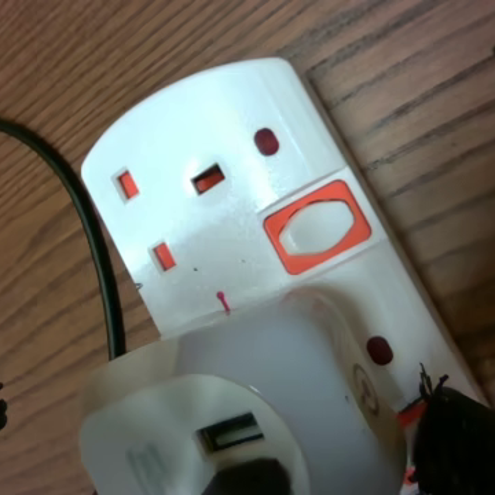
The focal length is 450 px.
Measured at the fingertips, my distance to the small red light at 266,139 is 6.2 centimetres.
